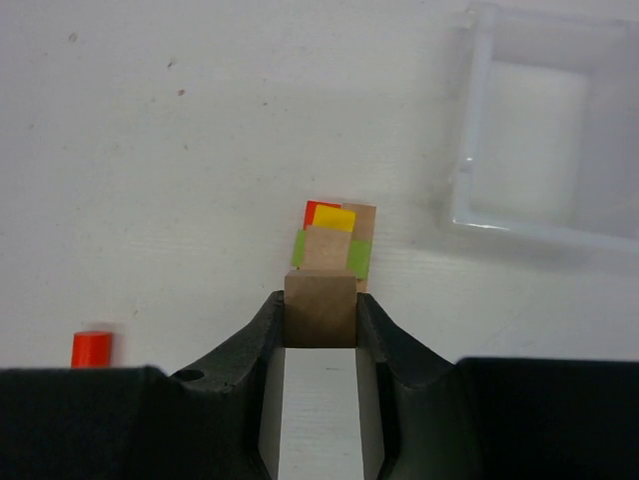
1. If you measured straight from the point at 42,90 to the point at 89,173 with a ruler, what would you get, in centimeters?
Around 8.7 centimeters.
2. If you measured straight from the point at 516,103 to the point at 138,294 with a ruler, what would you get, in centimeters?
Around 33.7 centimeters.
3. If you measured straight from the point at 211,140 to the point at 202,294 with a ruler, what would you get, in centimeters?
Around 12.5 centimeters.
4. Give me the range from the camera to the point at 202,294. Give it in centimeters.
Around 30.7 centimeters.
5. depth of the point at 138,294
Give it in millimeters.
Around 309 millimeters.
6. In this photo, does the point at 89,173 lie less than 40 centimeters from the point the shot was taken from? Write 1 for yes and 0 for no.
1
